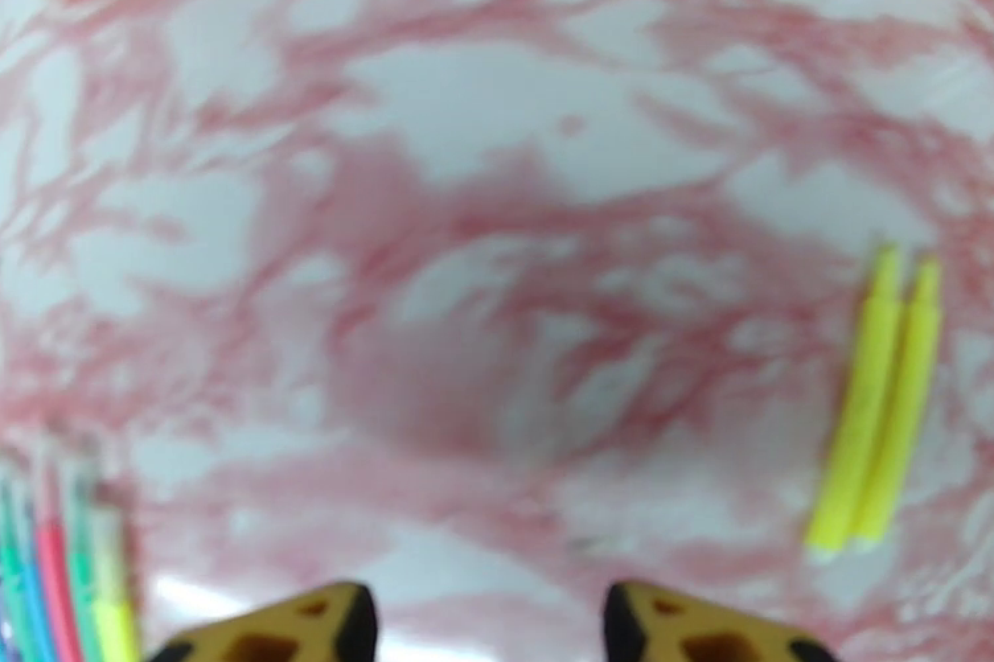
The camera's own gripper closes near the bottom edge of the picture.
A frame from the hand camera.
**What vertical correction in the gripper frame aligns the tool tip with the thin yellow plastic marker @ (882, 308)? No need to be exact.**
2 cm up

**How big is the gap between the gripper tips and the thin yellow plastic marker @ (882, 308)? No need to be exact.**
17 cm

